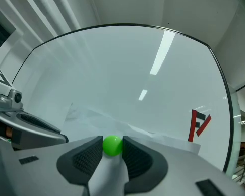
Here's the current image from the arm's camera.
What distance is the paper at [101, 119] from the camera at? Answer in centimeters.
11.7 cm.

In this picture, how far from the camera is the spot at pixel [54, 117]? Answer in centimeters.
That's 11.8 cm.

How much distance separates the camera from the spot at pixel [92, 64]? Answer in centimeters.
It's 16.0 cm away.

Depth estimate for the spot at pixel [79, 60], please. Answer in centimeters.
Estimated at 17.0 cm.

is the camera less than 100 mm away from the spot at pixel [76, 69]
Nope.

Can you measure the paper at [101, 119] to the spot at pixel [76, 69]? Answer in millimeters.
Roughly 137 mm in a straight line.

